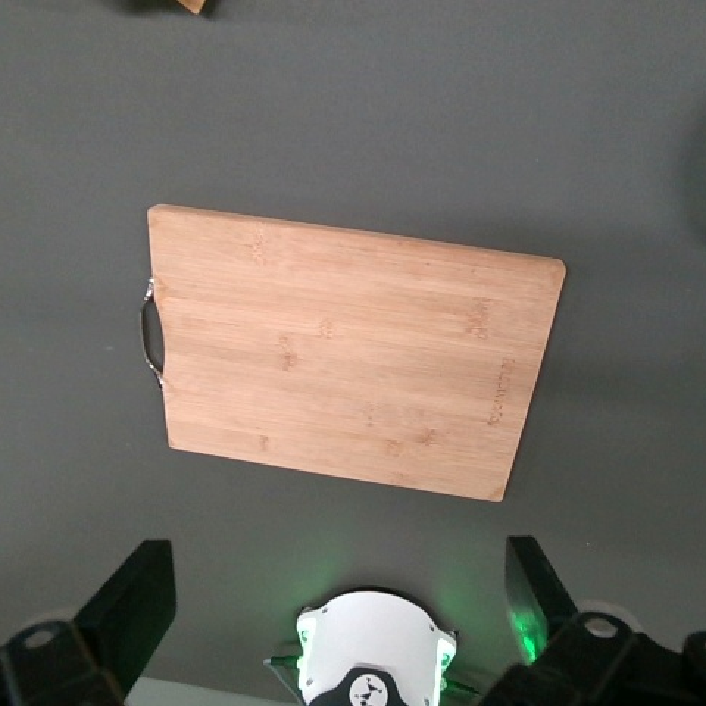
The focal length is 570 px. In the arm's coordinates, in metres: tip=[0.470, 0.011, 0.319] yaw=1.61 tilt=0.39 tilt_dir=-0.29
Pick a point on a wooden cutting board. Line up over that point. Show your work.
Wooden cutting board: at (333, 352)
Going straight down, the gripper lands at: (416, 261)
Offset right in the image ~ -0.070 m
Offset up in the image ~ -0.082 m
Image right, in the arm's axes = (cos(yaw), sin(yaw)) = (cos(1.61), sin(1.61)) = (-0.039, 0.999)
Image up, in the arm's axes = (-sin(yaw), cos(yaw)) = (-0.999, -0.039)
Move = offset right * image right + offset up * image up = -0.070 * (-0.039, 0.999) + (-0.082) * (-0.999, -0.039) = (0.085, -0.067) m
Goal = tip + move = (0.470, 0.011) + (0.085, -0.067) = (0.555, -0.056) m
Distance to move = sqrt(0.085**2 + (-0.067)**2) = 0.108 m
Lined up before moving (within 0.02 m)? 0.108 >= 0.02, so no
